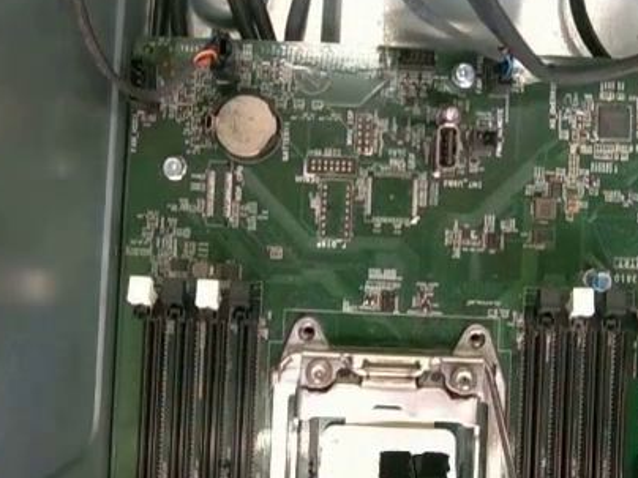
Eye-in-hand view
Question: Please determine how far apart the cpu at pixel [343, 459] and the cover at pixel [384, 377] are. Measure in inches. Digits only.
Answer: 1.1

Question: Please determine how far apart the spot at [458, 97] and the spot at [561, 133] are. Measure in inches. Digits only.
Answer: 1.4

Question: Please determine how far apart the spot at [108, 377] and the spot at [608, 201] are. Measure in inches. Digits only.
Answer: 6.9

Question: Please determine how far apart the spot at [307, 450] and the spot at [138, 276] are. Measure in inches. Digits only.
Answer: 3.0

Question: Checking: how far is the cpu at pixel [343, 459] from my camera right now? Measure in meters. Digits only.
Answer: 0.197

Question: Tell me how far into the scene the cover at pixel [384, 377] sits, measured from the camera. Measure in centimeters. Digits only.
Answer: 19.9

